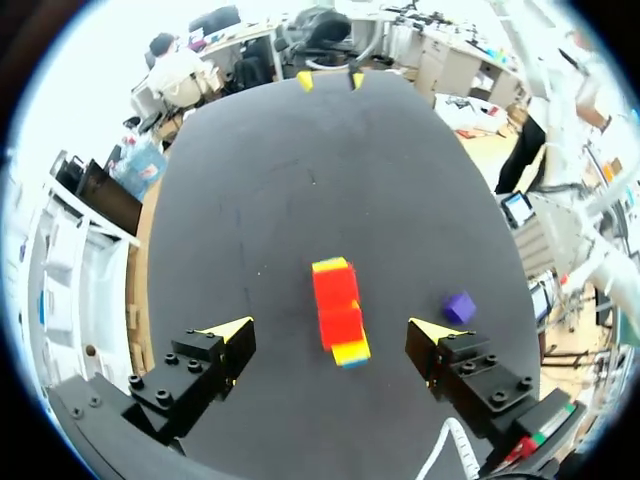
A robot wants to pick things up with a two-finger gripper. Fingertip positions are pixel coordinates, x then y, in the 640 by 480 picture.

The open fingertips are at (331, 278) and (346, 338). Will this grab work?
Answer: No

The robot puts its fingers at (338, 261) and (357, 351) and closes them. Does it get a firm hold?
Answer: Yes

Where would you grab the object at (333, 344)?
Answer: [[307, 313], [369, 302]]

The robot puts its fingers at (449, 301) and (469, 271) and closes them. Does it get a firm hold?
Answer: No

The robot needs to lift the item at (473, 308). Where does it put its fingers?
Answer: [[433, 295], [477, 313]]

